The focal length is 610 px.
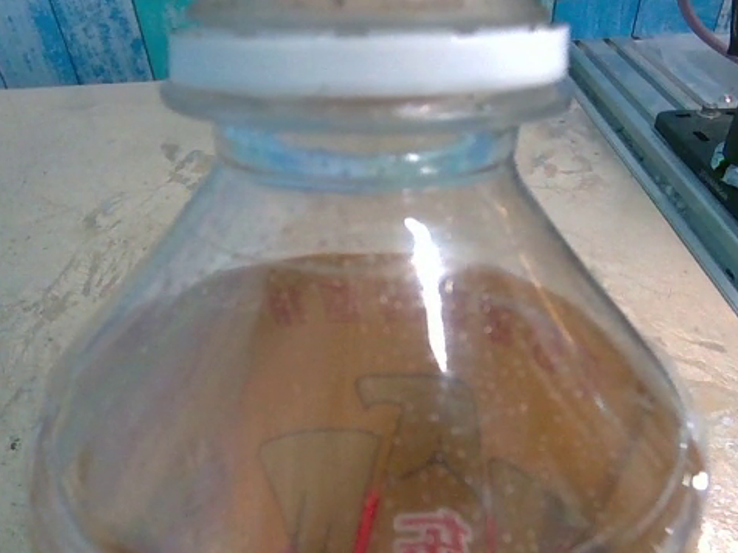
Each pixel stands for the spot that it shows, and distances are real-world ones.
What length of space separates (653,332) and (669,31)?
1.531 feet

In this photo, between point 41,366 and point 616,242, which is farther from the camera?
point 616,242

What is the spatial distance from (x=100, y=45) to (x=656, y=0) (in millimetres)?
549

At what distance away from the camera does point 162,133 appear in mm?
469

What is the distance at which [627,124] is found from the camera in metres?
0.46

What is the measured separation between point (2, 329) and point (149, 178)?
6.12 inches

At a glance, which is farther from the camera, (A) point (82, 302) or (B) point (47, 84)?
(B) point (47, 84)

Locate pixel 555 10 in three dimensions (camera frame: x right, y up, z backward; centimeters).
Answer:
(18.1, 25.9, -60.1)

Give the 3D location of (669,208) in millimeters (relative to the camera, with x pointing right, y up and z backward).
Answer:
(183, 41, -374)

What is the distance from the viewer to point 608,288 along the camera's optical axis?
29.8cm

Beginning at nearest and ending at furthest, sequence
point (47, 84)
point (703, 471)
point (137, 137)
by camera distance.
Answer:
1. point (703, 471)
2. point (137, 137)
3. point (47, 84)

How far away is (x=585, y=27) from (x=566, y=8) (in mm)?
28

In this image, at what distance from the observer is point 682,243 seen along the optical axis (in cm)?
32.6

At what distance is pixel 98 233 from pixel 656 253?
31.3 cm

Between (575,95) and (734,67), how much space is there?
158 mm

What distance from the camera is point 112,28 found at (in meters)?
0.60

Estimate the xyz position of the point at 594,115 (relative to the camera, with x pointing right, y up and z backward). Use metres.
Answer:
(0.170, 0.121, -0.464)

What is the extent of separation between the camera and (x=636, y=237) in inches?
13.03

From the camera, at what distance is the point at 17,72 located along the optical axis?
2.057 ft

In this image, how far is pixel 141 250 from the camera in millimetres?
338

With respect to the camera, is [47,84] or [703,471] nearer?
[703,471]

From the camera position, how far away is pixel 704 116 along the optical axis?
436 mm

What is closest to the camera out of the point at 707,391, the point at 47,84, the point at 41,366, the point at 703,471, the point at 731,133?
the point at 703,471
